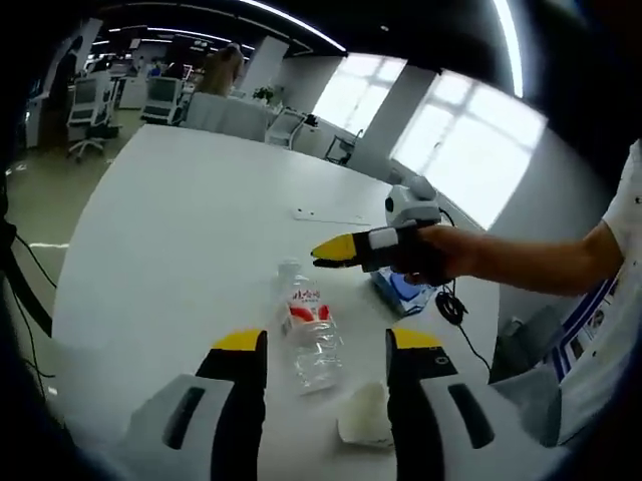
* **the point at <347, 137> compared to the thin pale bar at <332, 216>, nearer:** thin pale bar at <332, 216>
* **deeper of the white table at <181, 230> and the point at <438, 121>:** point at <438, 121>
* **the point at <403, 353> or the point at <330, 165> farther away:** point at <330, 165>
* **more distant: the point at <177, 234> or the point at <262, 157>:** point at <262, 157>
